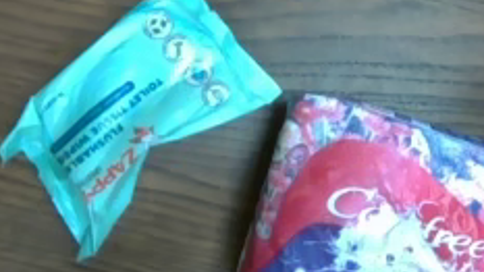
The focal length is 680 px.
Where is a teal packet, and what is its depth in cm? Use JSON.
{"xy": [165, 79], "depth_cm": 32.8}
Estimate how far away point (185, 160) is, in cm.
35.2
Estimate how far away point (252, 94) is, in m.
0.338
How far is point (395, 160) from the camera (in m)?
0.302
